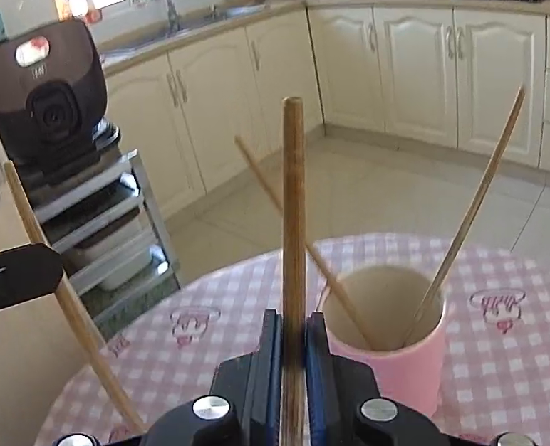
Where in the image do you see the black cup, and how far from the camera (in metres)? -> Not visible
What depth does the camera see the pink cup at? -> Approximately 0.22 metres
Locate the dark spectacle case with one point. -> Not visible
